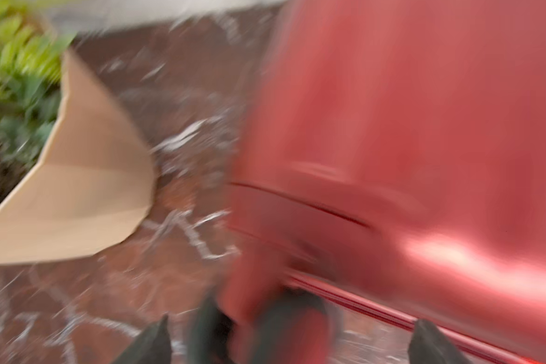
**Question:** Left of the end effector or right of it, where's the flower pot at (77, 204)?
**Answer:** left

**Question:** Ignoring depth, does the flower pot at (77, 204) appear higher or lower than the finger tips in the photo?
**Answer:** higher

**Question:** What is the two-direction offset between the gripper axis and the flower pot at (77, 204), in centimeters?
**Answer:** 16.9 to the left / 5.6 down

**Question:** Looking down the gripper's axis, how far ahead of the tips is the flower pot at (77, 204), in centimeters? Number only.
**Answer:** 14.7

